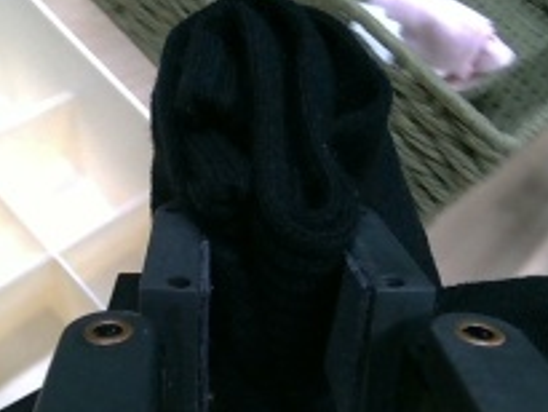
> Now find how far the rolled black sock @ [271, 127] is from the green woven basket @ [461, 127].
about 17.3 cm
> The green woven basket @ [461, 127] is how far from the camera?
about 24.2 cm
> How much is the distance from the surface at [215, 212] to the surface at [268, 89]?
about 2.1 cm
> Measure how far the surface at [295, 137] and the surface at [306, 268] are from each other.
about 2.0 cm
